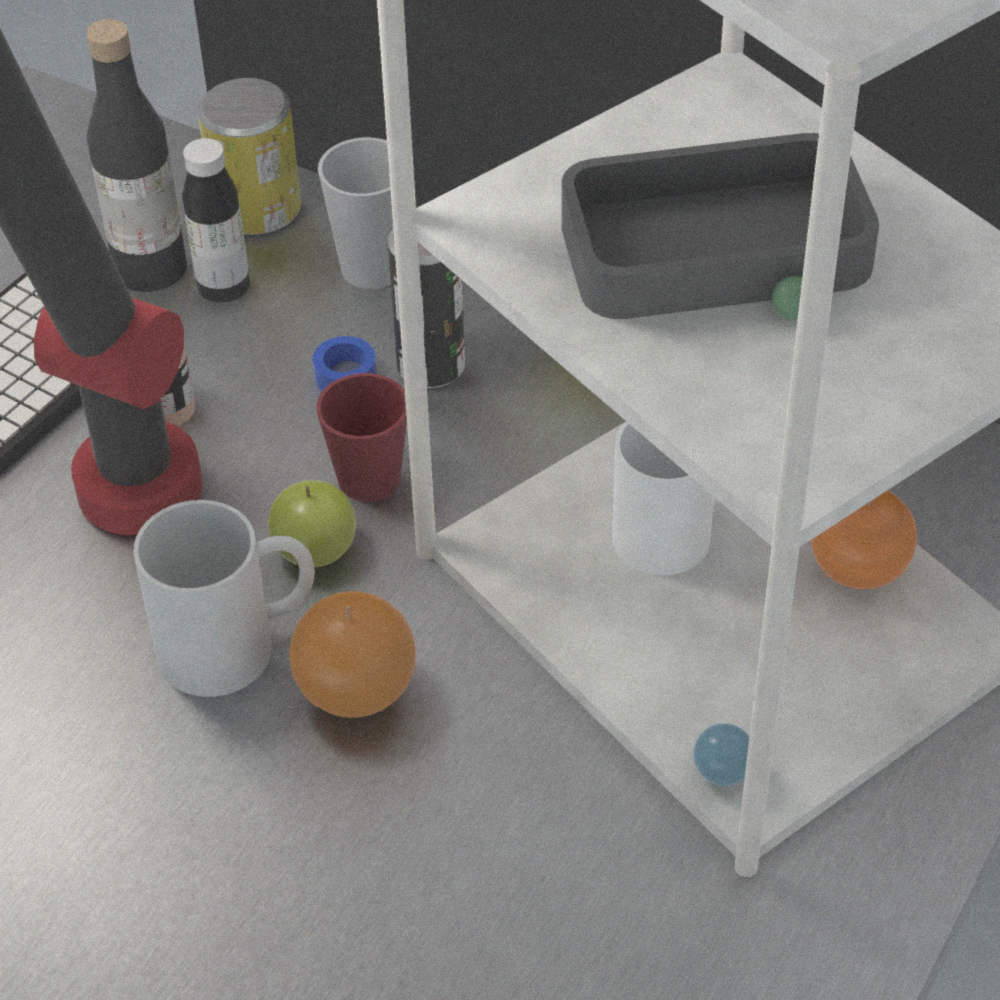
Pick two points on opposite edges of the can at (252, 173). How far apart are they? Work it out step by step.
Actual size ≈ 12.7 cm
Opposite edges: (239, 79), (262, 234)
Size in pixels = √((262 - 239)² + (234 - 79)²) = 157 px
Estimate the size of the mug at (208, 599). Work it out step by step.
Actual size ≈ 10.2 cm
Opposite edges: (136, 563), (269, 631)
Size in pixels = √((269 - 136)² + (631 - 563)²) = 149 px
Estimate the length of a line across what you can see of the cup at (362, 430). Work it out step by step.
Actual size ≈ 9.3 cm
Opposite edges: (358, 373), (367, 501)
Size in pixels = √((367 - 358)² + (501 - 373)²) = 128 px
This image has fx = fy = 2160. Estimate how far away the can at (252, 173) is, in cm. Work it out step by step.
Distance = focal length × actual size / size in pixels = 2160 × 12.7 / 157 = 174.7 cm
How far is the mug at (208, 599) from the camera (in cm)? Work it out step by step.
Distance = focal length × actual size / size in pixels = 2160 × 10.2 / 149 = 147.9 cm
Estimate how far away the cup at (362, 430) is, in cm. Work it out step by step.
Distance = focal length × actual size / size in pixels = 2160 × 9.3 / 128 = 156.9 cm
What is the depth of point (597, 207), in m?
1.309
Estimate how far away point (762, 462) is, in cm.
116.9
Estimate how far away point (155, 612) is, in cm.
141.2
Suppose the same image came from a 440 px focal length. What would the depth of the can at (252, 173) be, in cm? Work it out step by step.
Distance = focal length × actual size / size in pixels = 440 × 12.7 / 157 = 35.6 cm
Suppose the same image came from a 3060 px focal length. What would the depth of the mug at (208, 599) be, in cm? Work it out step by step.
Distance = focal length × actual size / size in pixels = 3060 × 10.2 / 149 = 209.5 cm
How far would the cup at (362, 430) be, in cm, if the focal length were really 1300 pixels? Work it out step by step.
Distance = focal length × actual size / size in pixels = 1300 × 9.3 / 128 = 94.5 cm
